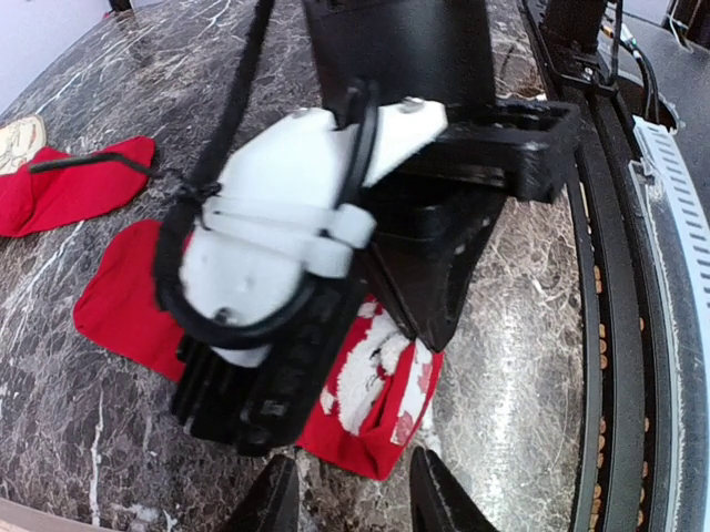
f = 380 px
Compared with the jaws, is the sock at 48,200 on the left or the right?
left
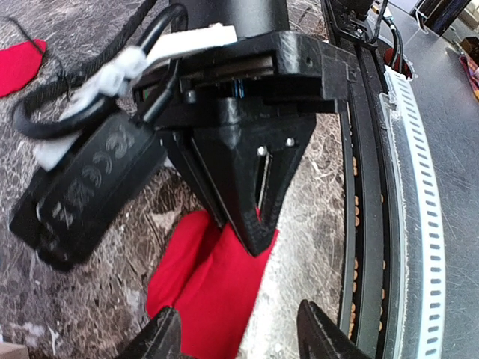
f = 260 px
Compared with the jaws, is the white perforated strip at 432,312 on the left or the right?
right
